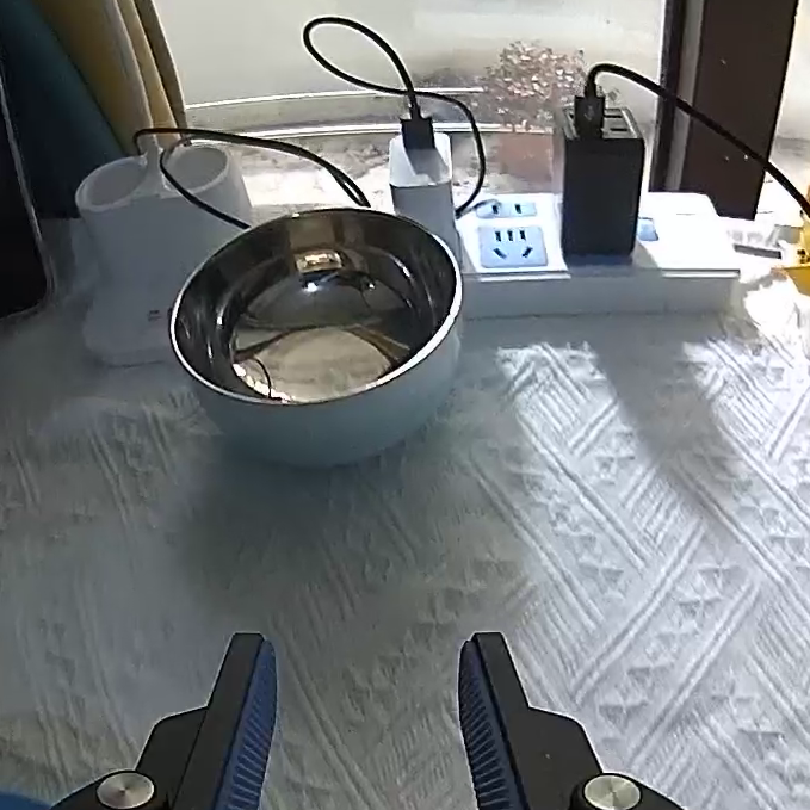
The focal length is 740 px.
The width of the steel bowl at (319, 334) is 11.6 centimetres.
